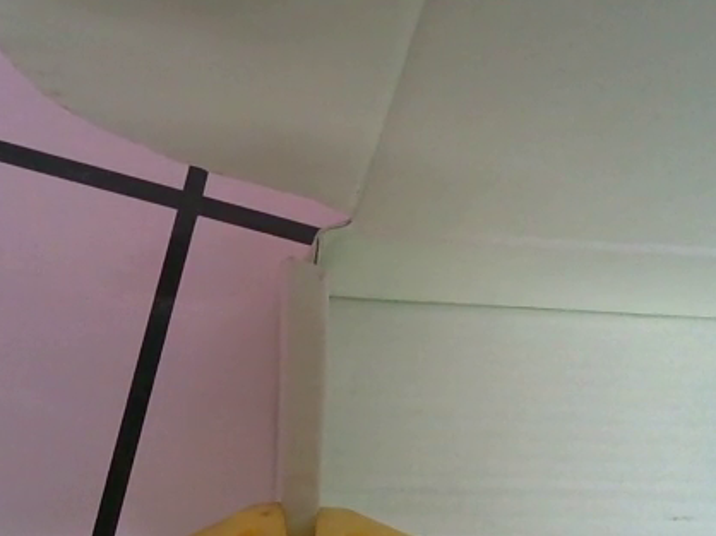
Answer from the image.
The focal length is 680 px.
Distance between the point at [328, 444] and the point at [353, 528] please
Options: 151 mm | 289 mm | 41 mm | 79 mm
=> 41 mm
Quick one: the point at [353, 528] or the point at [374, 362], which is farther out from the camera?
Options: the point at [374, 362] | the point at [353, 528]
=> the point at [374, 362]
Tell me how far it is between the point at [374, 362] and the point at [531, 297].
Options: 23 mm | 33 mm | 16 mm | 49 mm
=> 33 mm
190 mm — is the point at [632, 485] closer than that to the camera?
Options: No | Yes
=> Yes
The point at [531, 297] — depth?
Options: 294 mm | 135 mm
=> 135 mm
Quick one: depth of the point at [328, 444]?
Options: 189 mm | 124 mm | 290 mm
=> 124 mm
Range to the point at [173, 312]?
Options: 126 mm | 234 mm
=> 126 mm
